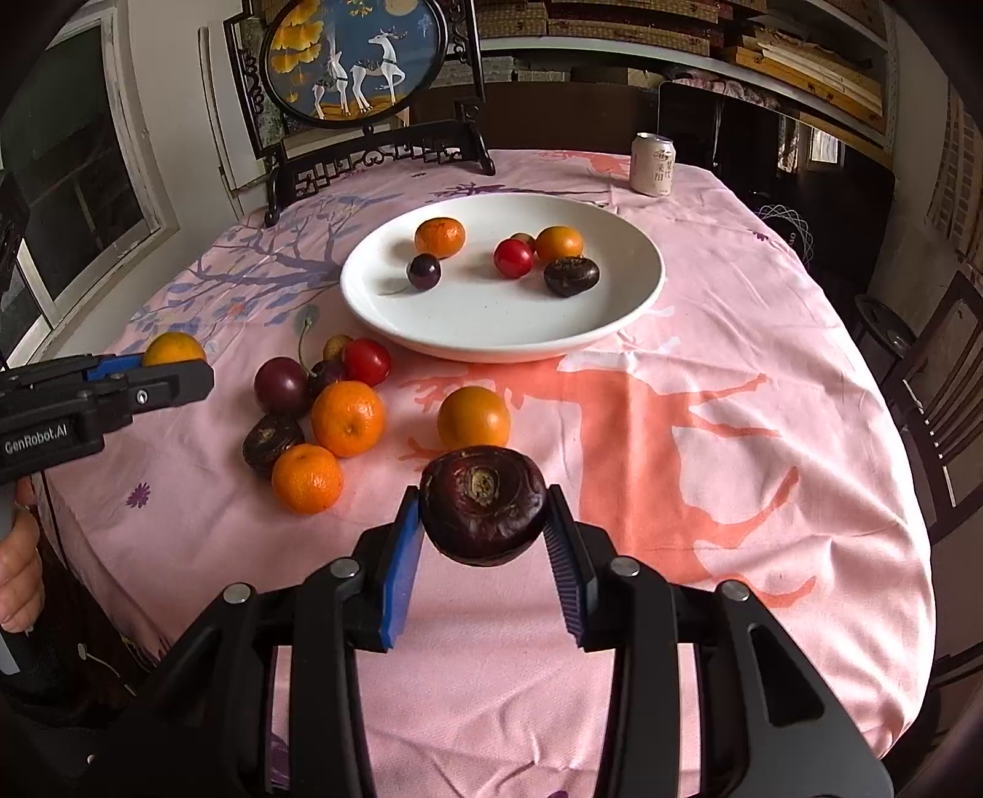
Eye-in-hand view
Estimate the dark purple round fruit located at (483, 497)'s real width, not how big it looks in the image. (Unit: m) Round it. 0.04 meters.
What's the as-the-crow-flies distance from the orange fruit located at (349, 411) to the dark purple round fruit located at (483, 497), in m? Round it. 0.10 meters.
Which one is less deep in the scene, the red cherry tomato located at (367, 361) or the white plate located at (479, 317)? The red cherry tomato.
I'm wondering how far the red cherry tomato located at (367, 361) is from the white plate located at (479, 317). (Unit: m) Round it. 0.09 meters.
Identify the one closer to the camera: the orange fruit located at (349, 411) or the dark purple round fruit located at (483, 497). The dark purple round fruit.
